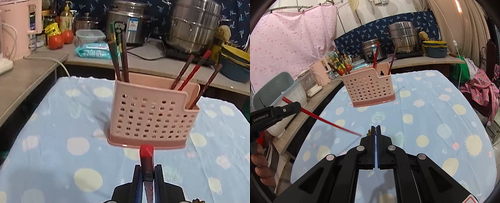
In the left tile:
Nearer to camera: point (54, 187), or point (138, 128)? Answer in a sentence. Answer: That would be point (54, 187).
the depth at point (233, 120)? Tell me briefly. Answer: 0.557m from the camera.
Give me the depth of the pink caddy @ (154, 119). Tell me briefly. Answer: Somewhere near 0.365m.
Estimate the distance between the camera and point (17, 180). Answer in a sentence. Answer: It's about 0.282m away.
